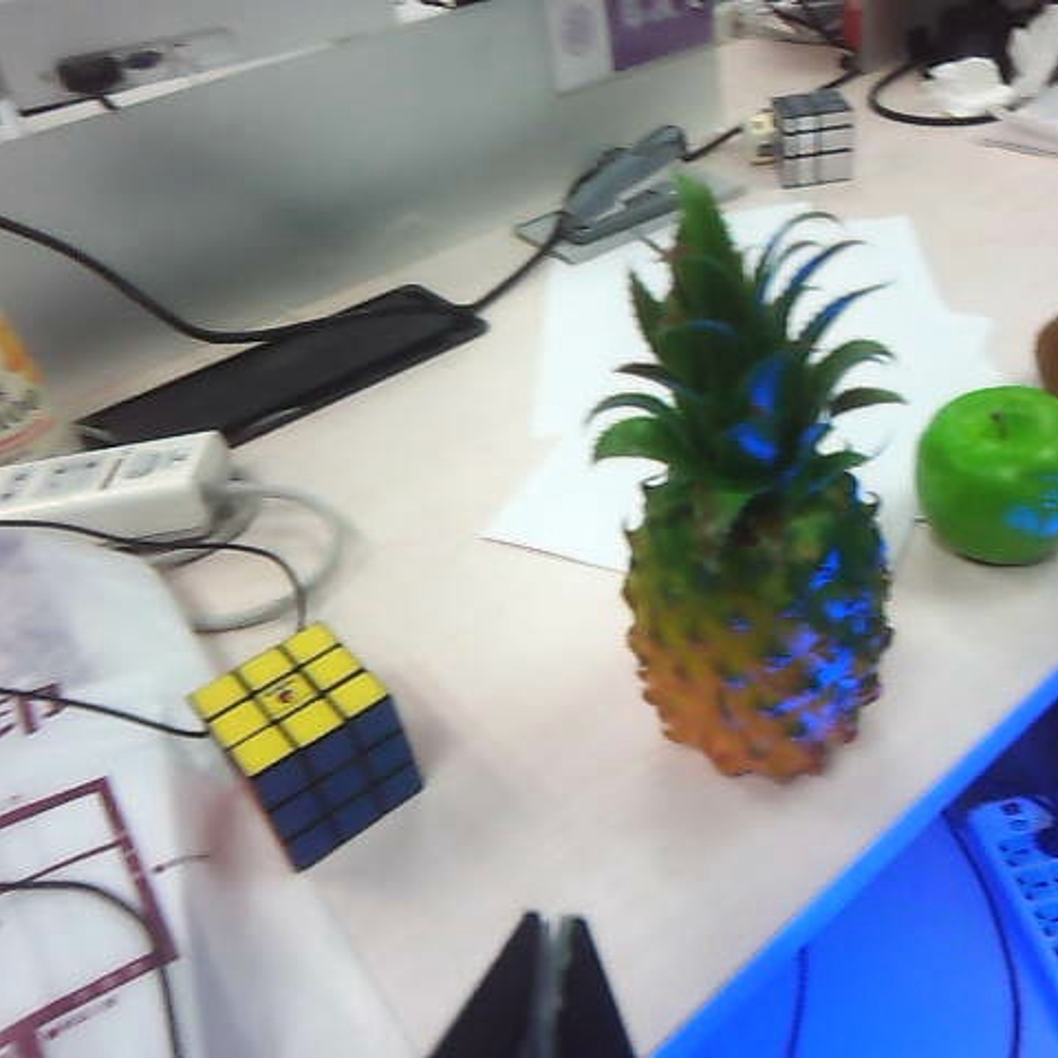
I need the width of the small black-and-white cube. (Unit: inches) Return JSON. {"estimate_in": 2.8}
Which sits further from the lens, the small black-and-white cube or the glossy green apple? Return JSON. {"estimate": "small black-and-white cube"}
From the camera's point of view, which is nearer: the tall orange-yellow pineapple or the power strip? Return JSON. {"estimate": "tall orange-yellow pineapple"}
